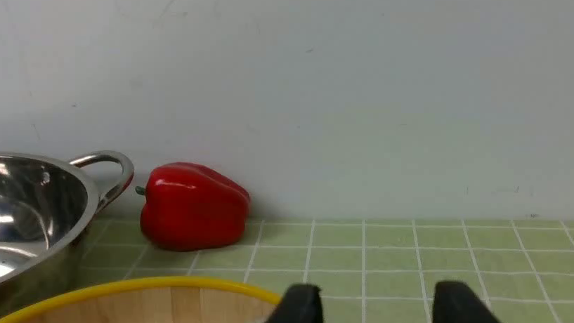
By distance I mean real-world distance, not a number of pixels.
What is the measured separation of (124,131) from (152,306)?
0.796 ft

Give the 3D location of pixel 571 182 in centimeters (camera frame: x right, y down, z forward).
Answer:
(27.2, 2.0, 58.6)

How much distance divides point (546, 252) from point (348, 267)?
0.179 metres

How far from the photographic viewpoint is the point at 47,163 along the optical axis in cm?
55.8

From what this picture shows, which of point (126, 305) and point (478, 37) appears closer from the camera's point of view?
point (126, 305)

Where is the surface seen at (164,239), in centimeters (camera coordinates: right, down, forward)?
(-10.5, 6.8, 56.5)

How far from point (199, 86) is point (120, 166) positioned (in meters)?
0.109

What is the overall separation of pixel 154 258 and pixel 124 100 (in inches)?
5.69

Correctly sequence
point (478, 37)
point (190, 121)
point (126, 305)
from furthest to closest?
point (190, 121)
point (478, 37)
point (126, 305)

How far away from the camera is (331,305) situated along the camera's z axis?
1.598ft

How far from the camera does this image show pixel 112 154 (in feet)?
1.902

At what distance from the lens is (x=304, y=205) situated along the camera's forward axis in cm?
62.1

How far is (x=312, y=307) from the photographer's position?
0.339 ft

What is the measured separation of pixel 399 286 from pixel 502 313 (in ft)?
0.274

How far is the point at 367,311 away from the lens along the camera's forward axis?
479 mm

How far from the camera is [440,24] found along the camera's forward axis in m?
0.536

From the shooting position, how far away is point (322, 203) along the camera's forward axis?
0.619 m

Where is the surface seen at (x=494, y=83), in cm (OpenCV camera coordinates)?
(18.5, -7.0, 55.4)

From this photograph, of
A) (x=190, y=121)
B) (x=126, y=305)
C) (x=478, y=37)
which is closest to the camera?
(x=126, y=305)

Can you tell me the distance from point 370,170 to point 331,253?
9.1 cm

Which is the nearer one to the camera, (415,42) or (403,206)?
(415,42)

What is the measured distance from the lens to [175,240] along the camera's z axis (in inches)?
22.20

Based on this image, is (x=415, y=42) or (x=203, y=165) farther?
(x=203, y=165)
